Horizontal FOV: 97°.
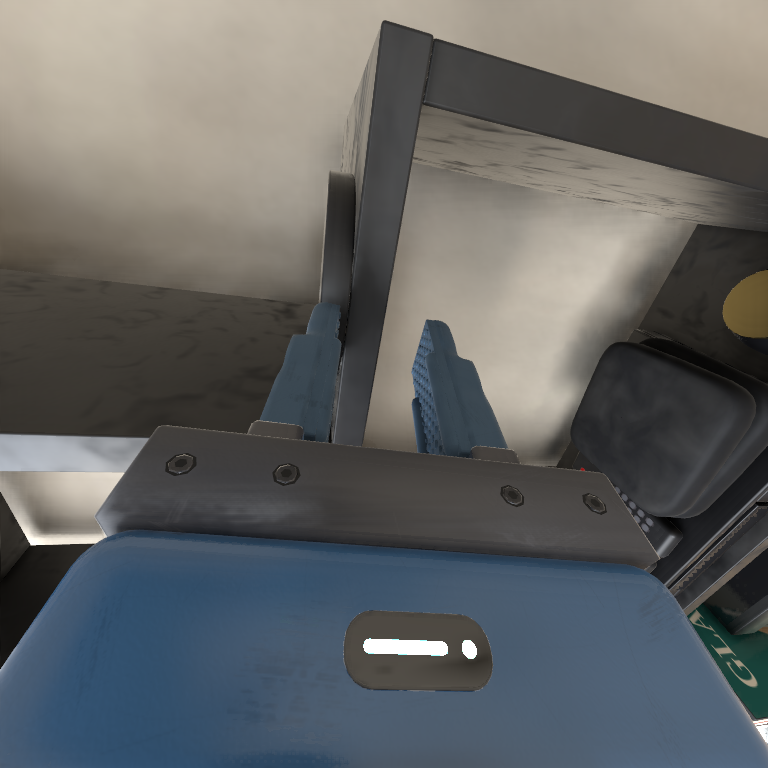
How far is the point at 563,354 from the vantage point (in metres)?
0.499

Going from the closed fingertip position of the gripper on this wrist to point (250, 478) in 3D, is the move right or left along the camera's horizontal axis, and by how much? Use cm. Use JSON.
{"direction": "left", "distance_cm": 2.1}

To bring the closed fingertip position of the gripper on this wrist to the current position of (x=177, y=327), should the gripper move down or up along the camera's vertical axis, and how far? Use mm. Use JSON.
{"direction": "up", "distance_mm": 26}

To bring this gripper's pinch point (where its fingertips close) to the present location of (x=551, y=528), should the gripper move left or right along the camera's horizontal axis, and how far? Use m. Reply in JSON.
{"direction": "right", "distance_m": 0.033}

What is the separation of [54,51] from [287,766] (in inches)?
18.19

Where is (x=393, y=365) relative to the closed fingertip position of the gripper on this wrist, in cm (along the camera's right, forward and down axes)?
(1.6, 31.3, -0.5)

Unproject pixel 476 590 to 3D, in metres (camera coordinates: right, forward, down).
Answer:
(0.014, 0.050, 0.031)

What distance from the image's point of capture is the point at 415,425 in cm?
12.7

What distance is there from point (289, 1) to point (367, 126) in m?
0.279

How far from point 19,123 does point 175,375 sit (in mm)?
290

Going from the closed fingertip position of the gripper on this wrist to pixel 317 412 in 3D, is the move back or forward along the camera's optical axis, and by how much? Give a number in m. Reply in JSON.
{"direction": "back", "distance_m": 0.064}

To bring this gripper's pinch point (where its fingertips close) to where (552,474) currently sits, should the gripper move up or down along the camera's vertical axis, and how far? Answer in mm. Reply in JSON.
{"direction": "down", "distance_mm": 40}

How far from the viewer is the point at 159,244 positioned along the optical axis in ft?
1.148

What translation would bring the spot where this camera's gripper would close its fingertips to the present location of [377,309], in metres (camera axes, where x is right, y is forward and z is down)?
(0.000, -0.004, -0.013)

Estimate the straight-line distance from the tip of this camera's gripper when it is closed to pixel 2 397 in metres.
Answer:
0.197

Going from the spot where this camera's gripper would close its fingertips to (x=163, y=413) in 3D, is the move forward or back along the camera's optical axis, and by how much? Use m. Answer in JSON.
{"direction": "forward", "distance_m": 0.031}

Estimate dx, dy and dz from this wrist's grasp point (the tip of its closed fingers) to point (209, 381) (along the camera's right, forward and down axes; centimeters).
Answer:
(-11.0, 6.4, 1.8)

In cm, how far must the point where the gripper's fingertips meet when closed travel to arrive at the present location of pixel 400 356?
30.9

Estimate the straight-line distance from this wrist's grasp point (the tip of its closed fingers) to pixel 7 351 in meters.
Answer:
0.237

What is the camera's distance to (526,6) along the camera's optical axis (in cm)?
29.8
